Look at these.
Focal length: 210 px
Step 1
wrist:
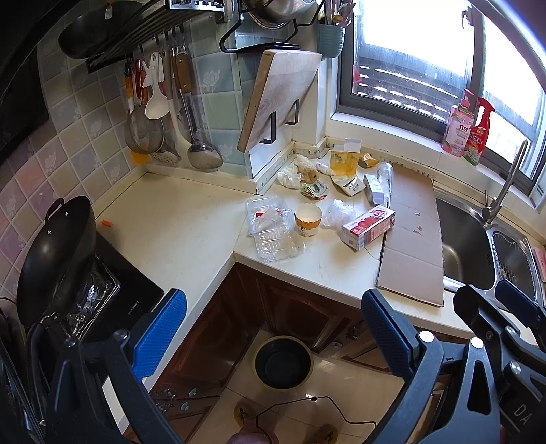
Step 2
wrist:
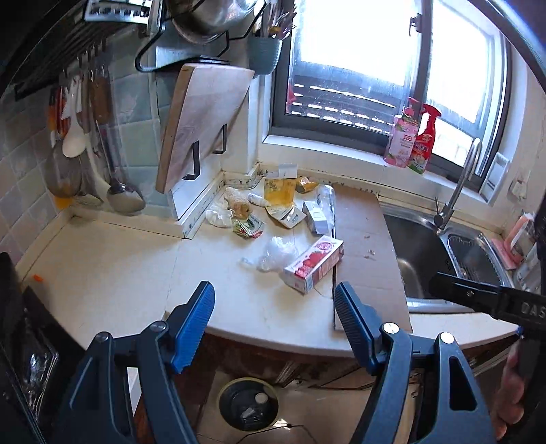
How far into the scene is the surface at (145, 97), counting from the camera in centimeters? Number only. 26.4
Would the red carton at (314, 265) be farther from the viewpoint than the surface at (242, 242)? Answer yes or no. No
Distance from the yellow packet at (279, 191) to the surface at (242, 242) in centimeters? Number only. 19.1
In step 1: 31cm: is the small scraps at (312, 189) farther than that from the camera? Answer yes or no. Yes
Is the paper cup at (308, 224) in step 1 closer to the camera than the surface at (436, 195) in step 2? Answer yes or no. Yes
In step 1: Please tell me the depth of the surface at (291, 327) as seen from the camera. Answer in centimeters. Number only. 69.4
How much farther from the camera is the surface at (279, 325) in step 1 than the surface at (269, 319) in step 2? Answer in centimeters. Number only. 43.2
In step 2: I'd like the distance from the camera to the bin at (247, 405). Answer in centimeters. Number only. 69.5
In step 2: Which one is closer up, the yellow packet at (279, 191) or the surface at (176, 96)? surface at (176, 96)
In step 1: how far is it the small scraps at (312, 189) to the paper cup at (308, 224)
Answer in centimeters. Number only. 14.2
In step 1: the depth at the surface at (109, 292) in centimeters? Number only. 34.9
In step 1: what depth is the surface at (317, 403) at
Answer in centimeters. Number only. 72.6
